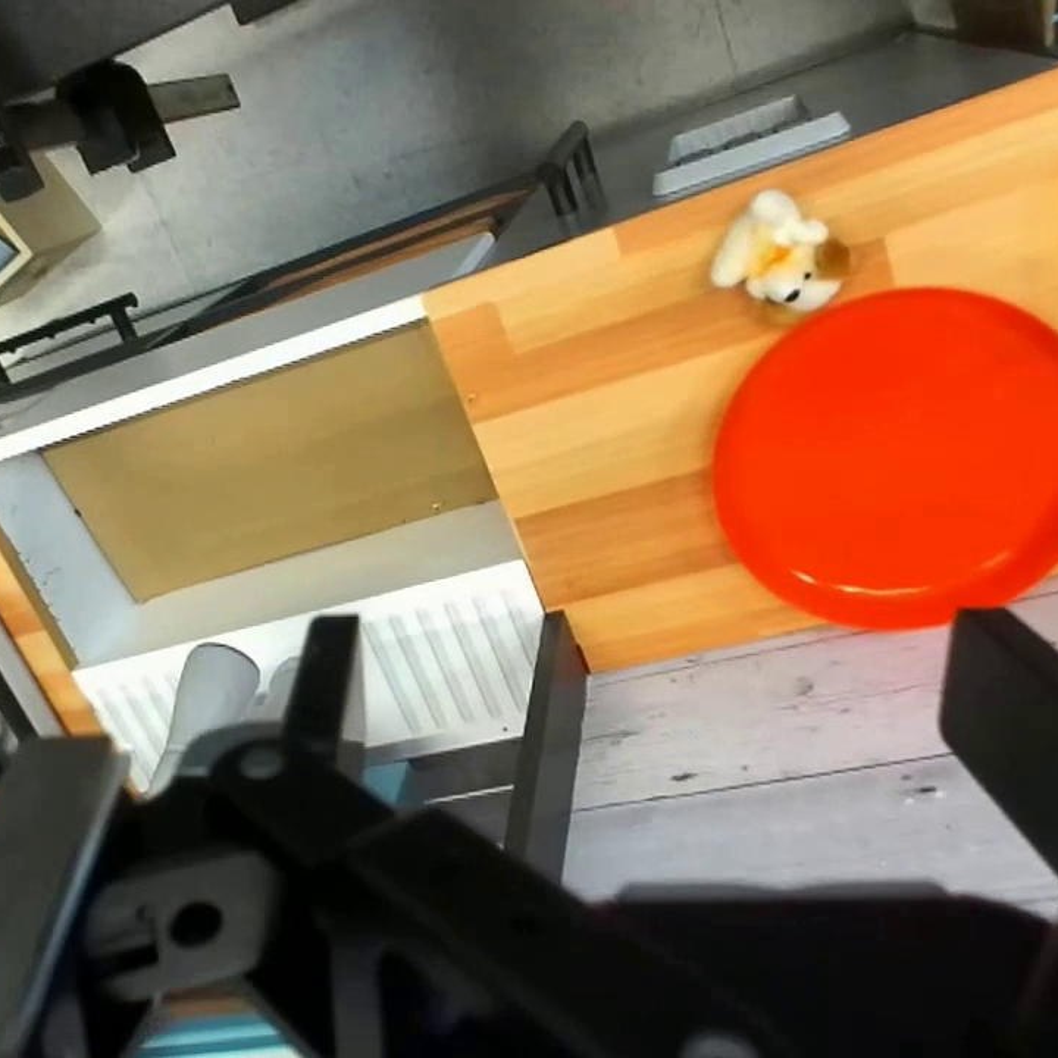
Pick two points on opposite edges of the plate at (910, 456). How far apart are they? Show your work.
Actual size ~ 18.1 cm
Opposite edges: (910, 288), (910, 629)
Size in pixels = 629 - 288 = 341 px
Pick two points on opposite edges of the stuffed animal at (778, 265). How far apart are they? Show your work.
Actual size ~ 4.3 cm
Opposite edges: (767, 302), (798, 205)
Size in pixels = sqrt((798 - 767)**2 + (302 - 205)**2) = 102 px
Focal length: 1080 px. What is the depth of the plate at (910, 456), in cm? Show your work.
Depth = focal length * actual size / size in pixels = 1080 * 18.1 / 341 = 57.3 cm
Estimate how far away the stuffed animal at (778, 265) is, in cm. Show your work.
Depth = focal length * actual size / size in pixels = 1080 * 4.3 / 102 = 45.5 cm
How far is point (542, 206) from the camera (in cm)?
77.8
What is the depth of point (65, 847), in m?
0.10
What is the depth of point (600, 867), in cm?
52.2
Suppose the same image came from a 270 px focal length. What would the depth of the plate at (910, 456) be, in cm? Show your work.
Depth = focal length * actual size / size in pixels = 270 * 18.1 / 341 = 14.3 cm
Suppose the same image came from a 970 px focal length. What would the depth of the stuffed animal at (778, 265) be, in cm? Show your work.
Depth = focal length * actual size / size in pixels = 970 * 4.3 / 102 = 40.9 cm
